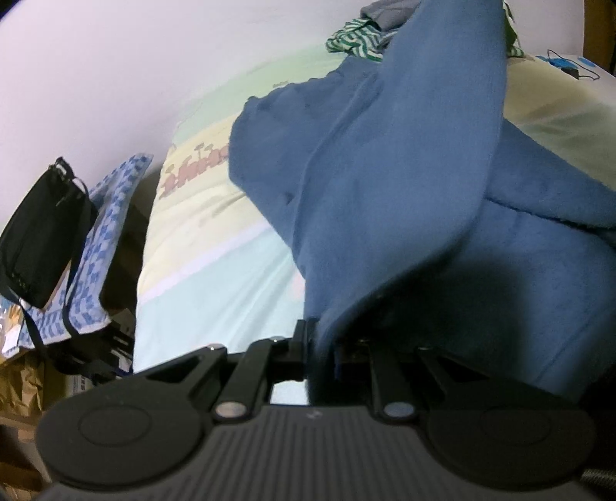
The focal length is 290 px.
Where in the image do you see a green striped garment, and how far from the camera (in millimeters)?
[354,41], 450 millimeters

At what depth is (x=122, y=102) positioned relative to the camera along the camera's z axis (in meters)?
0.517

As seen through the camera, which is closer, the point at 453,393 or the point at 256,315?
the point at 453,393

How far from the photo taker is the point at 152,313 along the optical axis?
25.1 cm

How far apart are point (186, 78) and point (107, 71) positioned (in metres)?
0.217

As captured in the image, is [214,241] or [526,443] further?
[214,241]

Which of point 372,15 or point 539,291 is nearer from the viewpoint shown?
point 539,291

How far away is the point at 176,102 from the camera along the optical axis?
22.90 inches

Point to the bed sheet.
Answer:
(216, 270)

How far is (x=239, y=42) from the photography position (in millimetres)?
519

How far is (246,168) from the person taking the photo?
1.029ft

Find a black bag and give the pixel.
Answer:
[42,227]

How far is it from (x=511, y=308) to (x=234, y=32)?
28.57 inches

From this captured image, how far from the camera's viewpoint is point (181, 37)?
0.460 m

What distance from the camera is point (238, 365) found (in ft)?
0.265

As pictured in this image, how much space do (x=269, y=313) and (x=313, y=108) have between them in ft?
0.909

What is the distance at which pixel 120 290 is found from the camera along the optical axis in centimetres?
49.9

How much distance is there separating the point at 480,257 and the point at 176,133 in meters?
0.587

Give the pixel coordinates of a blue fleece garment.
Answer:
(385, 162)

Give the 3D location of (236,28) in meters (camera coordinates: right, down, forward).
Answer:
(-0.186, -0.531, 0.490)

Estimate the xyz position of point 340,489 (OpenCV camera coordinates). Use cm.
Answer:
(0.4, 3.9, 3.7)
